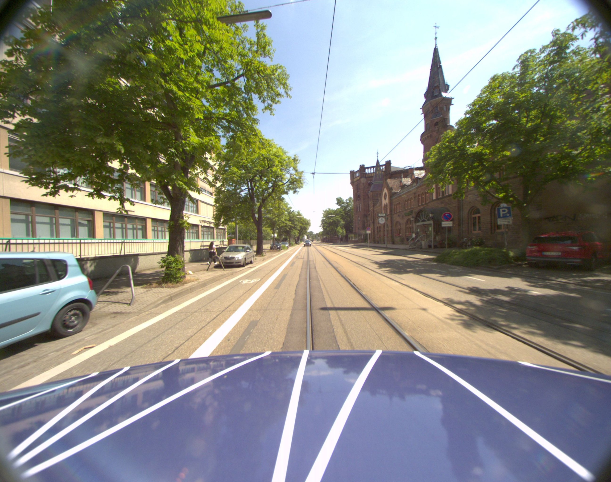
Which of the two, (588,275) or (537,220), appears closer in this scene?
(588,275)

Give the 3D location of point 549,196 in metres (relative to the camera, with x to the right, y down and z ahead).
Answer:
(16.12, -3.13, 14.26)

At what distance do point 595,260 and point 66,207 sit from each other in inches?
1221

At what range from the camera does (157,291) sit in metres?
7.13

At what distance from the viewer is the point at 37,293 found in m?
3.54

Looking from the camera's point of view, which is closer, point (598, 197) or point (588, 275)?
point (588, 275)

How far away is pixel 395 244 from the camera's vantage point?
35728 mm

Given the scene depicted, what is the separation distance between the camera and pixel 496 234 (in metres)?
17.1

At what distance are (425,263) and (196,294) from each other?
45.1 feet

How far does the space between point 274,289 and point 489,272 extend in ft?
32.5

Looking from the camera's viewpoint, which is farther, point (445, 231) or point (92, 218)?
point (445, 231)

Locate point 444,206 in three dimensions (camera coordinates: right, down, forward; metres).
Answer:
(14.63, -3.96, 22.74)

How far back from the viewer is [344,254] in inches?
902

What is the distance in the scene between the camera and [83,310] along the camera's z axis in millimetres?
4130

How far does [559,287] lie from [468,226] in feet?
49.3

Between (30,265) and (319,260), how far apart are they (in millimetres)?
14711

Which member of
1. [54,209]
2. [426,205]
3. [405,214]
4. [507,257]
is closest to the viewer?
[507,257]

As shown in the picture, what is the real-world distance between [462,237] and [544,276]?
529 inches

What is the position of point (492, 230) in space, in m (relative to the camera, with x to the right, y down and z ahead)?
(15.17, -1.05, 17.50)

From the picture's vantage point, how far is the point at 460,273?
9.73 m

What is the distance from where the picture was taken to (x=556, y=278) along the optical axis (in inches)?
322

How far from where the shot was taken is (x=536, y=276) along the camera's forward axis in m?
8.55

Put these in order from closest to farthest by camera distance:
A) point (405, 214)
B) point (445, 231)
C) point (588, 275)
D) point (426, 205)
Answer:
1. point (588, 275)
2. point (445, 231)
3. point (426, 205)
4. point (405, 214)
